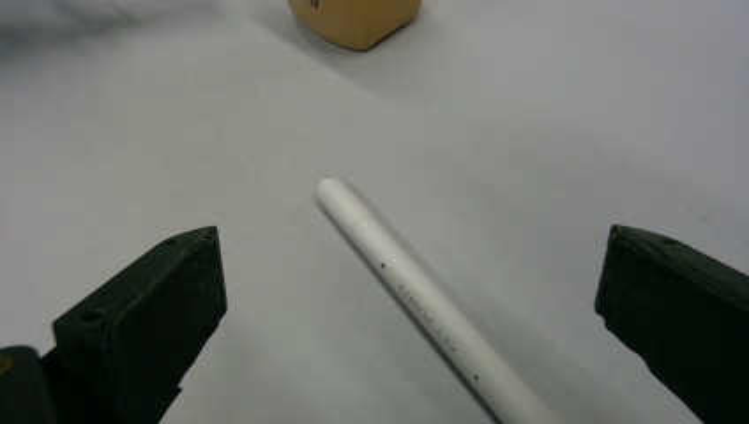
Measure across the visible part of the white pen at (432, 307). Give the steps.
Physical span ≈ 1.3 cm
Edge pixels: (417, 321), (446, 295)
Span in the image = sqrt((446 - 417)^2 + (321 - 295)^2) = 39 px
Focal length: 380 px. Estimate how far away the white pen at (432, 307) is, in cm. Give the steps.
Depth = focal length * physical span / span in the image = 380 * 1.3 / 39 = 12.7 cm
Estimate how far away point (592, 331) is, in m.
0.129
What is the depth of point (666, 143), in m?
0.166
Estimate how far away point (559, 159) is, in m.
0.167
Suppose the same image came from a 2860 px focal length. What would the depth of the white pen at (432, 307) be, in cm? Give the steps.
Depth = focal length * physical span / span in the image = 2860 * 1.3 / 39 = 95.3 cm
